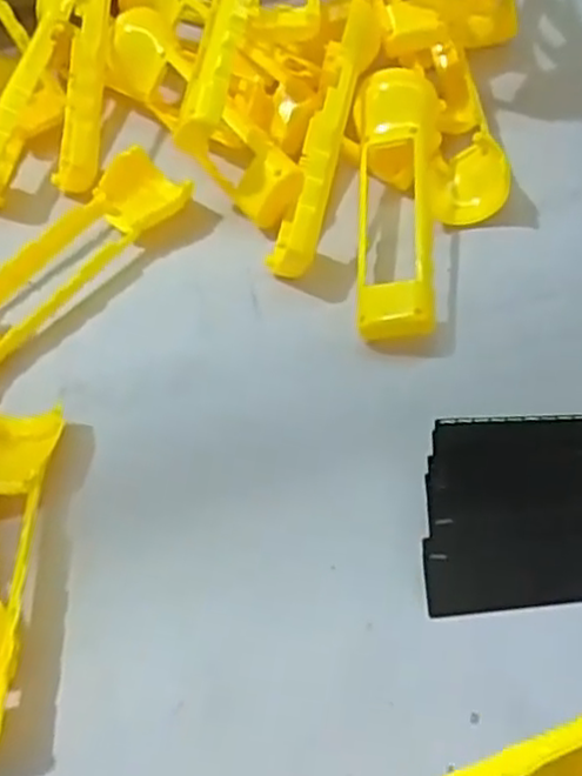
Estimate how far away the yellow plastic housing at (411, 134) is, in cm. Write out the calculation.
Edges: (397, 68), (396, 340)
Physical span ≈ 15.4 cm
Span in the image = sqrt((397 - 396)^2 + (340 - 68)^2) = 272 px
Focal length ≈ 810 px
Depth = focal length * physical span / span in the image = 810 * 15.4 / 272 = 45.9 cm
